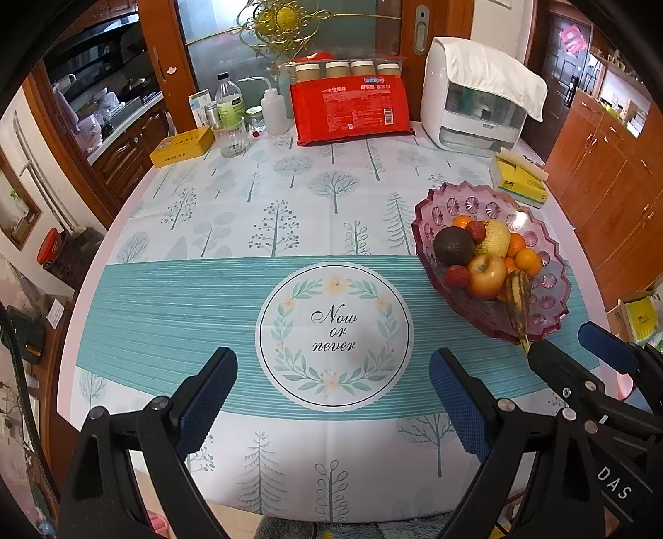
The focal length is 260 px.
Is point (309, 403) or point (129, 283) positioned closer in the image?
point (309, 403)

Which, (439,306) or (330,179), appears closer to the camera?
(439,306)

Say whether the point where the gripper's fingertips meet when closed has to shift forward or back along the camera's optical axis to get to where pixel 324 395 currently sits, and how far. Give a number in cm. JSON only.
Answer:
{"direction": "forward", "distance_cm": 14.9}

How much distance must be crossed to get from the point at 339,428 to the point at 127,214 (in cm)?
65.5

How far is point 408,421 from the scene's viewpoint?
0.258 meters

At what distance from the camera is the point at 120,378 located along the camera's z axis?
0.281 meters

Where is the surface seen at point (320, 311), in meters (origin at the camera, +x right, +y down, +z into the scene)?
(-0.012, 0.040, 0.335)

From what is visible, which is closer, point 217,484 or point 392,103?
point 217,484

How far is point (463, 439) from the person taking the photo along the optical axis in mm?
71

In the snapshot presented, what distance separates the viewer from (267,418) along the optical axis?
0.265 meters

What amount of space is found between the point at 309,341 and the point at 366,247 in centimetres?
16.7

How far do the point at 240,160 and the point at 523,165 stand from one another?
2.151 ft

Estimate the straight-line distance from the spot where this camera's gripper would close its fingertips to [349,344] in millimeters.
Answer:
187

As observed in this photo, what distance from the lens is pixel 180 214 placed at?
1.471ft

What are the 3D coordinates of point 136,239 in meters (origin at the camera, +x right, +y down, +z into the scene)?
(-0.417, -0.089, 0.426)

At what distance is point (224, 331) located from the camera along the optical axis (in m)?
0.323

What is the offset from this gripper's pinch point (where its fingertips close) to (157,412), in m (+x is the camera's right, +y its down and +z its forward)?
(-0.057, 0.009, -0.068)

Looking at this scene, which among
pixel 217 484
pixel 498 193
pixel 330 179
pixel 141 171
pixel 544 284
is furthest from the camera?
pixel 141 171

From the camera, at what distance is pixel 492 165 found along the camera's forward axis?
1.540 feet

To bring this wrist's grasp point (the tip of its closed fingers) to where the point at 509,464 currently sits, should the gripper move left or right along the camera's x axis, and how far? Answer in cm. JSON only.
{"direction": "right", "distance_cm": 4.9}

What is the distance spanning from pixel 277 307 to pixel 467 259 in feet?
0.864

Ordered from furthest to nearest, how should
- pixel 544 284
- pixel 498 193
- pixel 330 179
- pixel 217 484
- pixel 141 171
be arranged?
pixel 141 171 → pixel 330 179 → pixel 498 193 → pixel 544 284 → pixel 217 484

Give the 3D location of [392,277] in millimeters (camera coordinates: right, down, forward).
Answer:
(89, -4, 356)

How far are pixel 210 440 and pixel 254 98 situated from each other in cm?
76.7

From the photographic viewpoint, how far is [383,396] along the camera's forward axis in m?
0.276

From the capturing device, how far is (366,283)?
353mm

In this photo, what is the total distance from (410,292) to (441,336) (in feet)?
0.247
